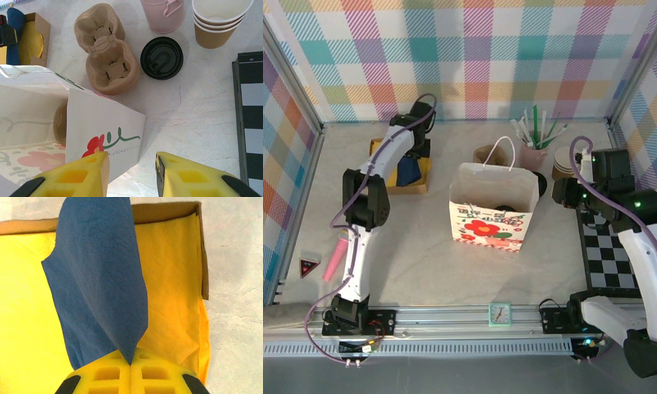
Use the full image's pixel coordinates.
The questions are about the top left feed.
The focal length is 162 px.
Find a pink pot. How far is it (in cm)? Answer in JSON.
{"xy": [162, 16], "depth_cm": 34.0}
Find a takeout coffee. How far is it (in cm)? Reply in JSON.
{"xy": [161, 57], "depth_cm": 36.0}
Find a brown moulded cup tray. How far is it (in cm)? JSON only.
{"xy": [105, 49], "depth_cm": 35.0}
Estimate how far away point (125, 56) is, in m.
0.330
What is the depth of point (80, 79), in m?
0.453
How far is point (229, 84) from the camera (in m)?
0.331
